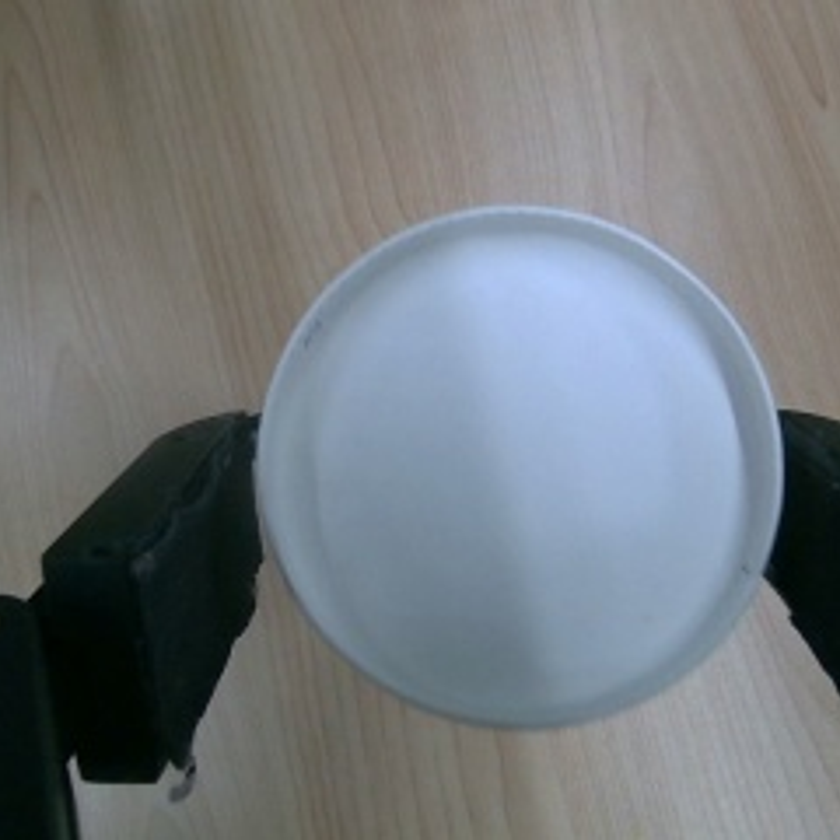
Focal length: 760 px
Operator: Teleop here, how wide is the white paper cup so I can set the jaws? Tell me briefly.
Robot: The width across the white paper cup works out to 5.9cm.
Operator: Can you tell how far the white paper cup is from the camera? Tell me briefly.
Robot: Along the camera's viewing axis, the white paper cup is 8.7cm out.
